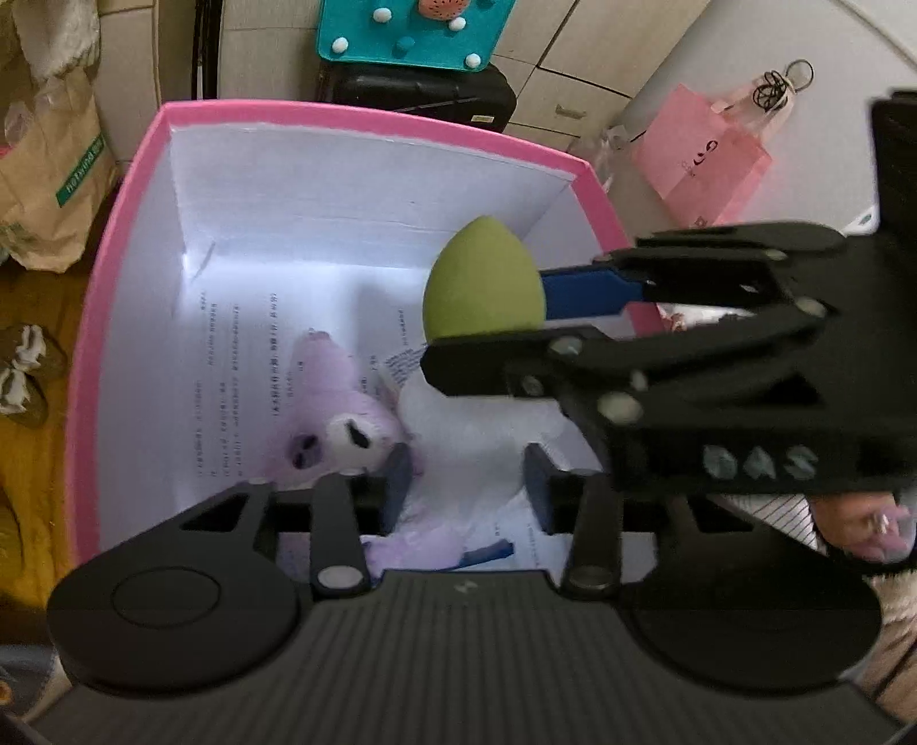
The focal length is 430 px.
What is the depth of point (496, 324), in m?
0.121
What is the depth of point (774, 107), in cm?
61.0
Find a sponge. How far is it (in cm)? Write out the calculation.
Location: (485, 280)
Edges: (427, 282), (537, 269)
Size in pixels = sqrt((537 - 427)^2 + (282 - 269)^2) = 111 px
Physical size ≈ 3.4 cm
Distance = focal length * physical size / size in pixels = 430 * 3.4 / 111 = 13.2 cm
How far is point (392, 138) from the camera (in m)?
0.168
